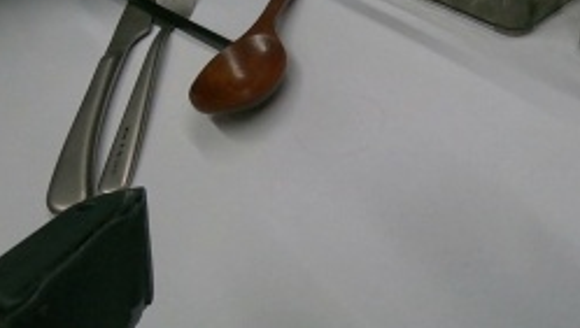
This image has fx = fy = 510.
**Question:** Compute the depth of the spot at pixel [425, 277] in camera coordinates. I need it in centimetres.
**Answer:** about 15.8 centimetres

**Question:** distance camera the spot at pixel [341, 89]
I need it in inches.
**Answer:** about 9.1 inches

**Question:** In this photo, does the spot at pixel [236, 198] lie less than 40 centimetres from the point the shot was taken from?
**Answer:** yes

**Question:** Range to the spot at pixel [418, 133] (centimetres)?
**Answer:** about 20.1 centimetres

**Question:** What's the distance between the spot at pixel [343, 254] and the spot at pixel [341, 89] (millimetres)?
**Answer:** about 89 millimetres

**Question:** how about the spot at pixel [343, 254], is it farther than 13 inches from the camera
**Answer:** no

